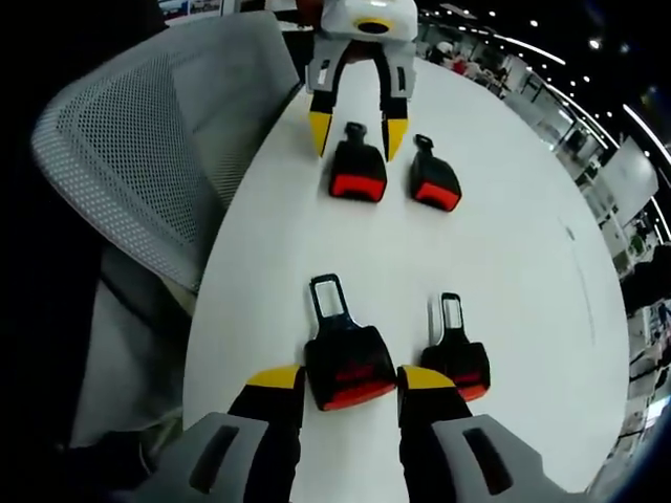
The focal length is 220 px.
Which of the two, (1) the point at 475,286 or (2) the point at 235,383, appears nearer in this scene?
(2) the point at 235,383

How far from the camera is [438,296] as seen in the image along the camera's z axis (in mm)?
185

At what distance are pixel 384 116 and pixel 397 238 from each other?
0.13m

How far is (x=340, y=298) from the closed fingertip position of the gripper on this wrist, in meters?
0.05

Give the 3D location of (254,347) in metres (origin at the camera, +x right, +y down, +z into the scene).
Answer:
(-0.063, 0.063, 0.141)

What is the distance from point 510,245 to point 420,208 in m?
0.14

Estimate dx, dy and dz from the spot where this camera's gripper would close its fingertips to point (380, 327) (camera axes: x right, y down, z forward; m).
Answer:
(0.025, -0.009, 0.039)

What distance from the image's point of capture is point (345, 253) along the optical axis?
0.19 meters

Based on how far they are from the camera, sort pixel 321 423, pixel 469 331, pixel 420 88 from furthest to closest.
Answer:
1. pixel 420 88
2. pixel 469 331
3. pixel 321 423

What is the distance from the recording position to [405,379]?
0.09 metres

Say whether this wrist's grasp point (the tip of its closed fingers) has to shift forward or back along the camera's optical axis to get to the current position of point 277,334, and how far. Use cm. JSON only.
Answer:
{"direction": "forward", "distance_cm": 2.3}

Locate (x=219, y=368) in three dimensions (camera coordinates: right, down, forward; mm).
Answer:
(-88, 78, 128)

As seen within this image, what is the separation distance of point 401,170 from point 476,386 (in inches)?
9.65

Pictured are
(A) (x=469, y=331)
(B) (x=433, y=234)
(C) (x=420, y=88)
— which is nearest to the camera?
(A) (x=469, y=331)

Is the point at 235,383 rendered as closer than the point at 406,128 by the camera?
Yes

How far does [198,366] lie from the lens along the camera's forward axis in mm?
124

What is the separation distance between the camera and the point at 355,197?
0.21 m

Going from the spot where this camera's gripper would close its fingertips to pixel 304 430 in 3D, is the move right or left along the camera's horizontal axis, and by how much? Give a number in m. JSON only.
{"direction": "left", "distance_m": 0.031}

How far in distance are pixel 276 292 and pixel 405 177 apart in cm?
19.7

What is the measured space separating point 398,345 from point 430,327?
1.31 inches

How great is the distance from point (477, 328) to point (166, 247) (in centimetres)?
28.3

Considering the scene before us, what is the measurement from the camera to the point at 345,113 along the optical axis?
1.000 ft

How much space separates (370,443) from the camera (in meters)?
0.12

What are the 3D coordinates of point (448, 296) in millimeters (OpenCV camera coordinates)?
(92, 32, 177)

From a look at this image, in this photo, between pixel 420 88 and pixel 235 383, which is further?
pixel 420 88

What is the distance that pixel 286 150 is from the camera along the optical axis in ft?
0.78

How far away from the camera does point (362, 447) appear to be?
119mm
